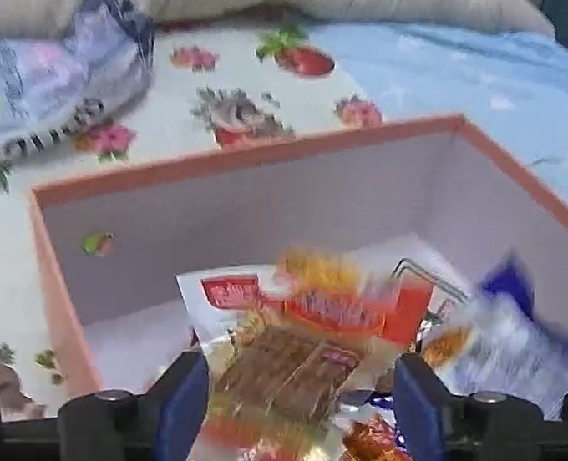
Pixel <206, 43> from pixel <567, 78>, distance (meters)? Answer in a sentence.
The vector from pixel <206, 43> to pixel <567, 78> has a length of 0.516 meters.
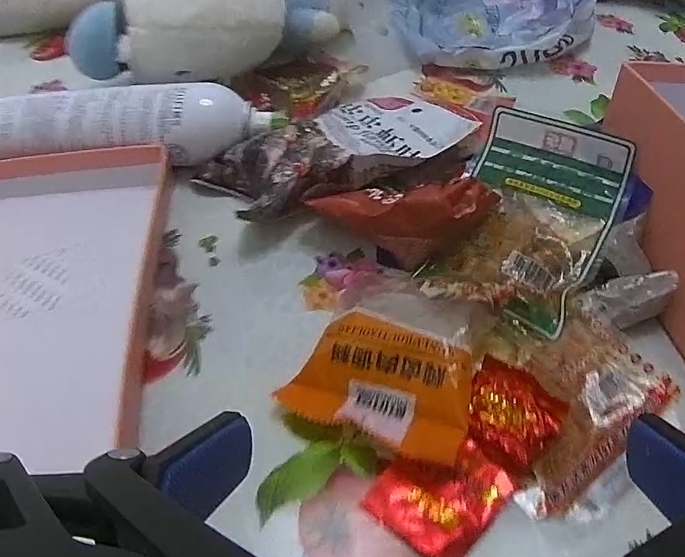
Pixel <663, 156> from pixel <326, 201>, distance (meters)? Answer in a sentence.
The vector from pixel <663, 156> to pixel <326, 201> has a length of 0.204 meters.
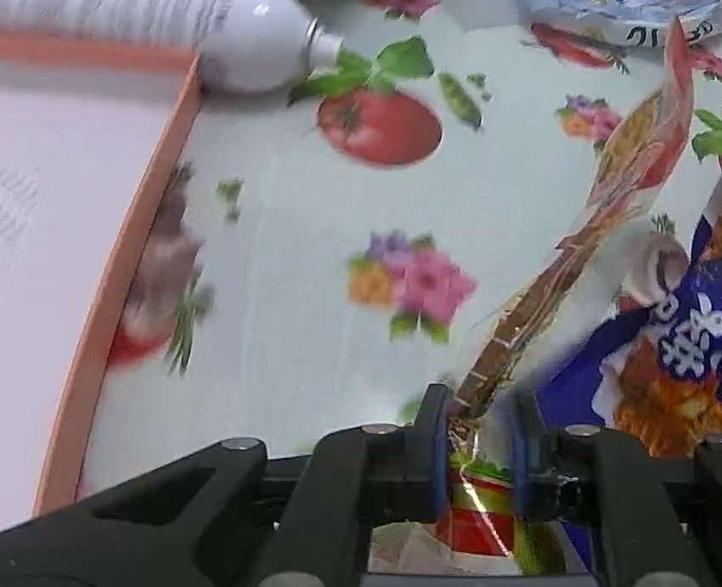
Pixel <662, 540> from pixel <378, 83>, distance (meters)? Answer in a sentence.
The vector from pixel <662, 540> to pixel <378, 83> has a length of 0.334 meters.
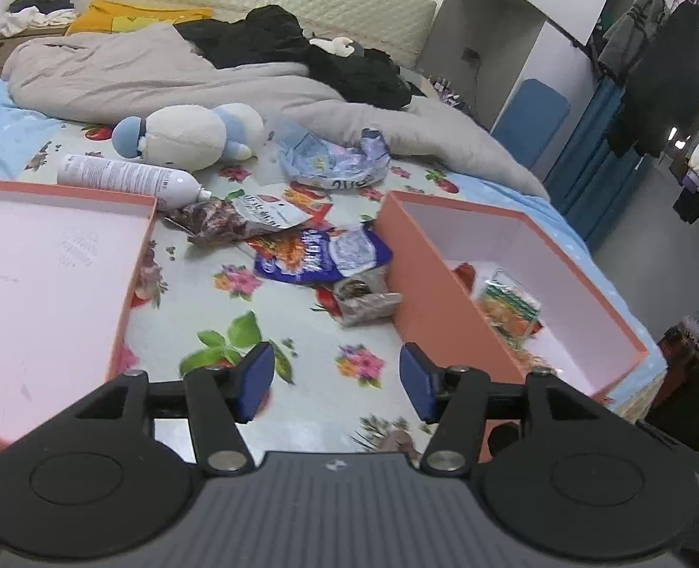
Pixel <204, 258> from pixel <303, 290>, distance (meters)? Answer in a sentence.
The vector from pixel <204, 258> to pixel <303, 290> has a length of 0.131 meters.
